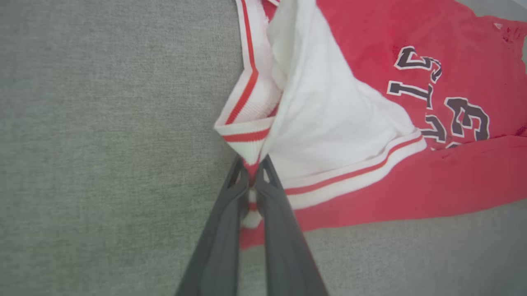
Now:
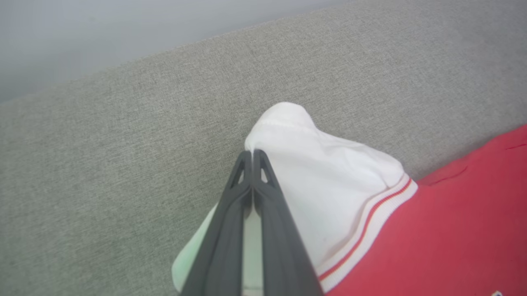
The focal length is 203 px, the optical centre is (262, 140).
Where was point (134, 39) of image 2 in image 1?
out of view
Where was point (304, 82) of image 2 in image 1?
out of view
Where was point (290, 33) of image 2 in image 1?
out of view
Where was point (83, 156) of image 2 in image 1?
out of view
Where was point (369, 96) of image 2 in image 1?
out of view
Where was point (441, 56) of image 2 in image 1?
out of view
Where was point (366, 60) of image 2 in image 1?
out of view
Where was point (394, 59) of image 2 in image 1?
out of view
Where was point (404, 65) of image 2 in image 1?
out of view
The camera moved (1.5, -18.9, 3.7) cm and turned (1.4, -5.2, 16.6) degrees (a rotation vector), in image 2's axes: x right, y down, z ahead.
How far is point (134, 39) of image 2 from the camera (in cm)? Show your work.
Same point in image 1: out of view, so can't triangulate
Depth ≈ 31.1 cm
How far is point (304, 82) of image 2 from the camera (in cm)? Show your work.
Same point in image 1: out of view, so can't triangulate
Depth ≈ 18.5 cm
